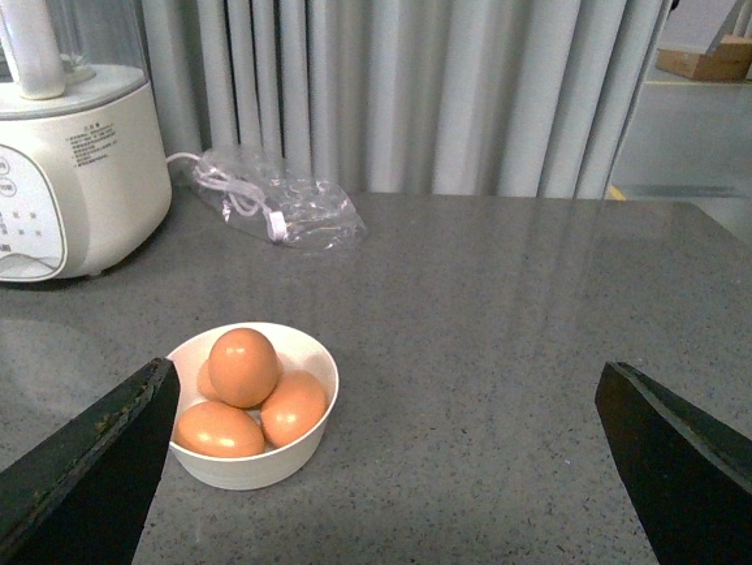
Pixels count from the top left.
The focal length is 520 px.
Prompt: Edge to edge, how wide is the topmost egg? No need to be exact.
Response: 0.04 m

